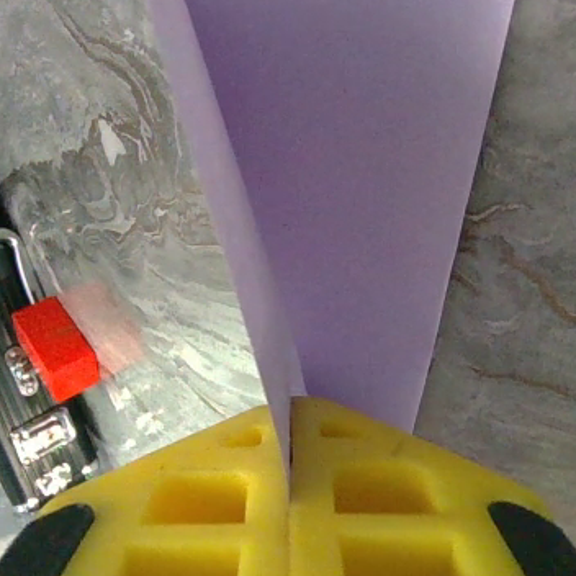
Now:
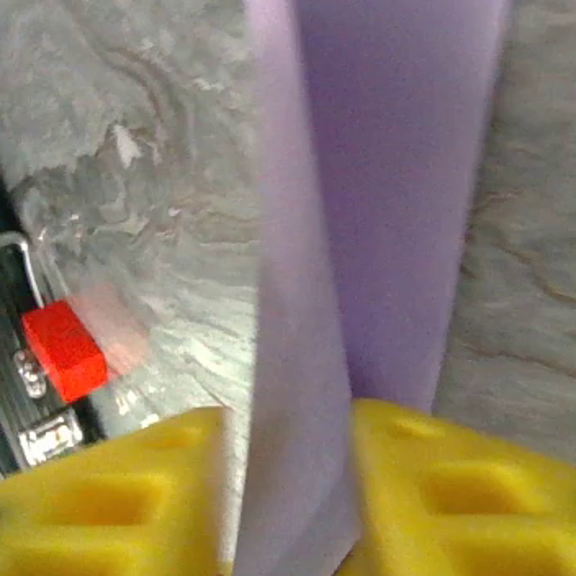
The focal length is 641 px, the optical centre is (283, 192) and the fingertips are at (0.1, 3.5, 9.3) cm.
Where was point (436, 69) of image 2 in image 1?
[434, 66]
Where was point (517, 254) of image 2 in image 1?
[526, 271]
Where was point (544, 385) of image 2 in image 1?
[554, 412]
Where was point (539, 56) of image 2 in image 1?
[551, 52]
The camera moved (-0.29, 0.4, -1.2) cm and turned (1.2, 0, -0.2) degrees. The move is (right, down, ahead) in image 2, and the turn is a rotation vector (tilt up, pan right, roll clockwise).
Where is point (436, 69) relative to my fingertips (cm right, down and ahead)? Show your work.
In image 1: (434, 66)
Lens distortion: small
Corrected for the turn = (434, 66) rotated by (-1.2, 0, 0.2) degrees = (434, 80)
Disparity in y = 80 - 69 = 11 px
Pixels from centre = 80 - 192 = -112 px
Depth = (focal length * move down - pixels from centre * move ahead) / disparity = (641 * 0.4 - (-112) * (-1.2)) / 11 = (256.4 - 134.4) / 11 = 122 / 11 = 11.1 cm
Right of the camera = (x - centre x) * depth / focal length = (436 - 283) * 11.1 / 641 = 2.6 cm
Down from the camera = (y - centre y) * depth / focal length = (69 - 192) * 11.1 / 641 = -2.1 cm
From the fingertips = (right, down, depth) - fingertips = (2.6, -2.1, 11.1) - (0.1, 3.5, 9.3) = (2.5, -5.6, 1.8) cm
Would the fingertips close on that exact spot? no
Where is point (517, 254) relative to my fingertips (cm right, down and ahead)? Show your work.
In image 1: (526, 271)
Lens distortion: small
Corrected for the turn = (526, 271) rotated by (-1.2, 0, 0.2) degrees = (526, 286)
Disparity in y = 286 - 254 = 32 px
Pixels from centre = 286 - 192 = 94 px
Depth = (focal length * move down - pixels from centre * move ahead) / disparity = (641 * 0.4 - 94 * (-1.2)) / 32 = (256.4 - (-112.8)) / 32 = 369.2 / 32 = 11.5 cm
Right of the camera = (x - centre x) * depth / focal length = (517 - 283) * 11.5 / 641 = 4.2 cm
Down from the camera = (y - centre y) * depth / focal length = (254 - 192) * 11.5 / 641 = 1.1 cm
From the fingertips = (right, down, depth) - fingertips = (4.2, 1.1, 11.5) - (0.1, 3.5, 9.3) = (4.1, -2.4, 2.2) cm
Would the fingertips close on that exact spot? no
